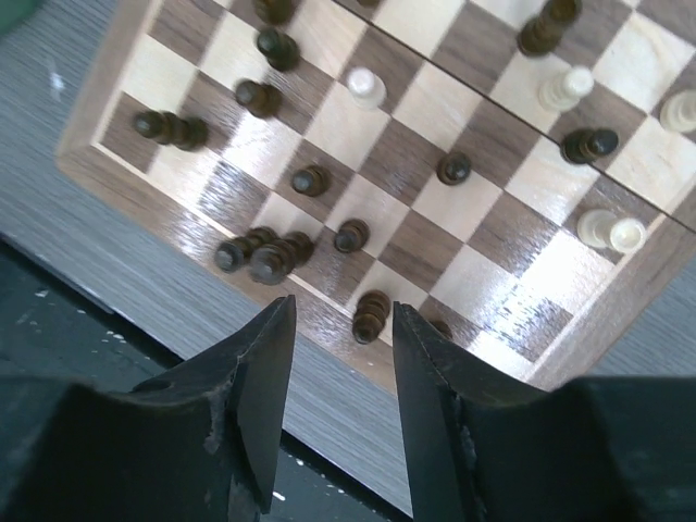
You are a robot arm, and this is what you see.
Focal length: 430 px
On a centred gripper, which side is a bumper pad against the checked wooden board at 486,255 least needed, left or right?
left

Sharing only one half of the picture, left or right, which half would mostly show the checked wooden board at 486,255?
right

